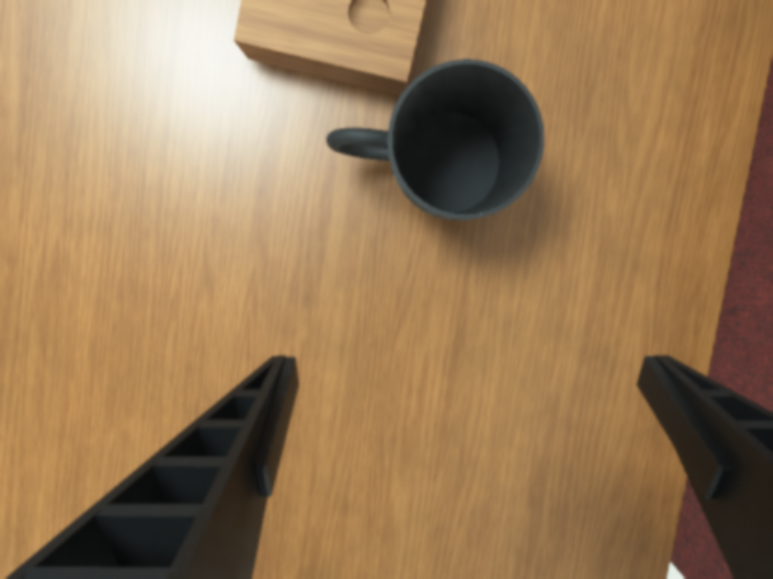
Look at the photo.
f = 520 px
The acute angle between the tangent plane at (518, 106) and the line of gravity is 2°.
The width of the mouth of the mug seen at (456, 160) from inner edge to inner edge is 8 cm.
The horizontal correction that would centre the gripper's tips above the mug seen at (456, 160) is 9 cm.
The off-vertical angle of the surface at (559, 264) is 90°.
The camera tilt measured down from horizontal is 85°.
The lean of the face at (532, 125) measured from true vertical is 3°.
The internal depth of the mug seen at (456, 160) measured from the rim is 9 cm.
